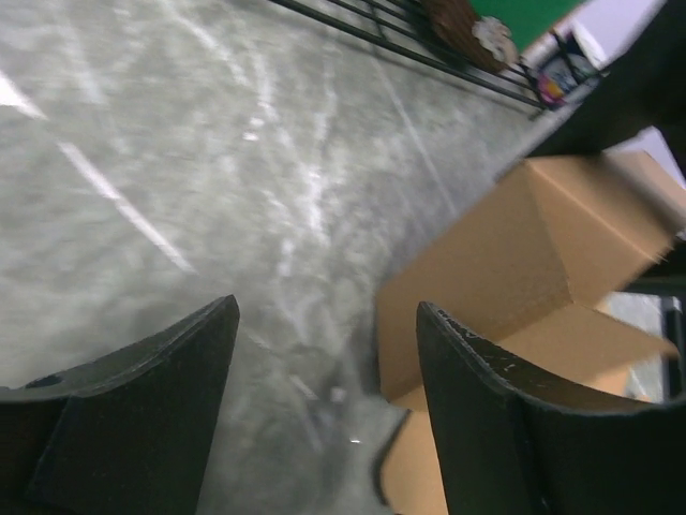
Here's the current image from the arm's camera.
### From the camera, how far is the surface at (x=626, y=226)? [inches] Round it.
around 5 inches

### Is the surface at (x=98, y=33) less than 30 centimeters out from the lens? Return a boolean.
true

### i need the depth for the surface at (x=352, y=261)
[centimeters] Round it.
around 20 centimeters

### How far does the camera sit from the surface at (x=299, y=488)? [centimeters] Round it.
around 15 centimeters

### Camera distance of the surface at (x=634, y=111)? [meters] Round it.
around 0.17 meters

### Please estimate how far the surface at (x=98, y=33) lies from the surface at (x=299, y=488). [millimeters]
around 193 millimeters

